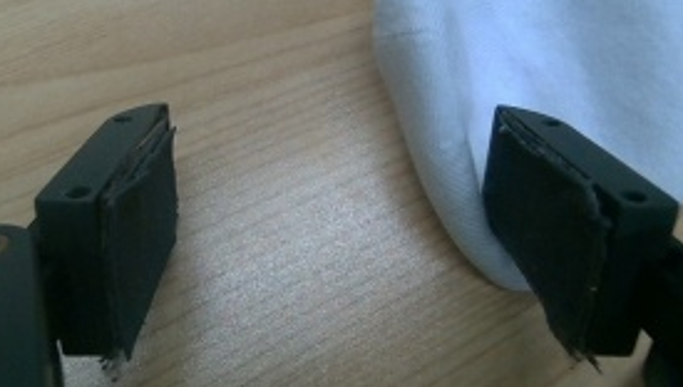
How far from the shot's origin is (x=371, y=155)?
0.11m

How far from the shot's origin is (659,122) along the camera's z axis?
11.6 centimetres

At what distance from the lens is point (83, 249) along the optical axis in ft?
0.21

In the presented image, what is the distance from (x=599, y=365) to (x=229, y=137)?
8.2 centimetres

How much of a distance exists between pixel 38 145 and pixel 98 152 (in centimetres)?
4.1

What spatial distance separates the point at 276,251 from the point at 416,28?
4.9cm

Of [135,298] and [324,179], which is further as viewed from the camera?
[324,179]

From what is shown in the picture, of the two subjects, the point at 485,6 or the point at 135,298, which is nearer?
the point at 135,298

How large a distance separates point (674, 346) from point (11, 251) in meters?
0.08

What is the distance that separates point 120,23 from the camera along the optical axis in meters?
0.12

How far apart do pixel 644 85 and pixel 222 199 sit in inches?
3.58

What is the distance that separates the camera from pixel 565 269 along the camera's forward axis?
7.6 centimetres

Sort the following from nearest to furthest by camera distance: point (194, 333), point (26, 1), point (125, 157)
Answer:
point (125, 157) → point (194, 333) → point (26, 1)

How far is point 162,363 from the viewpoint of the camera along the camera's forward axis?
0.09 m

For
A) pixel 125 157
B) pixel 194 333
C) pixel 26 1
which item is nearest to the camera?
pixel 125 157

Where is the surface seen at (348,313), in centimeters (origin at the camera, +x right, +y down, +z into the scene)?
(0.1, 2.2, 10.1)

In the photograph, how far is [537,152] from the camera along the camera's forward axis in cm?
8.0

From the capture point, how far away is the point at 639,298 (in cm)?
7.2

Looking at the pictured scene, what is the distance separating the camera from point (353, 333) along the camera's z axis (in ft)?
0.33

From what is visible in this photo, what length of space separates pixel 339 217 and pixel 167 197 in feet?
0.11

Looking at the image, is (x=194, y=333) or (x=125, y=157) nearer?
(x=125, y=157)

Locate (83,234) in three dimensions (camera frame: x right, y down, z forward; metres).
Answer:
(-0.032, 0.005, 0.065)

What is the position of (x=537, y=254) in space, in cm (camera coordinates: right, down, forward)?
(2.8, 0.9, 8.2)
